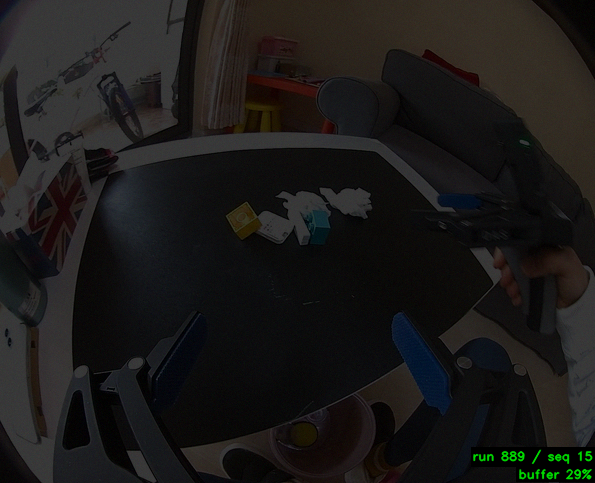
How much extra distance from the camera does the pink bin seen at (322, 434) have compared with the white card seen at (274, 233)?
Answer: About 186 millimetres.
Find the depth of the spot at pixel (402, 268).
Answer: About 296 millimetres.
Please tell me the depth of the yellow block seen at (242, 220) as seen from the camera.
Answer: About 260 millimetres.
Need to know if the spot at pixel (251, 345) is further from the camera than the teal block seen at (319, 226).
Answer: No.
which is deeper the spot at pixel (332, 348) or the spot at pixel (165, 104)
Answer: The spot at pixel (165, 104).
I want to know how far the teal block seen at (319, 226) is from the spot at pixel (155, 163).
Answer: About 341 millimetres.
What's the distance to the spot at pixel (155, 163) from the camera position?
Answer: About 350 millimetres.
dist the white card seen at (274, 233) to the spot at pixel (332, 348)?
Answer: About 152 millimetres.
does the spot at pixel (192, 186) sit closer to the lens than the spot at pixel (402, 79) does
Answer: Yes.
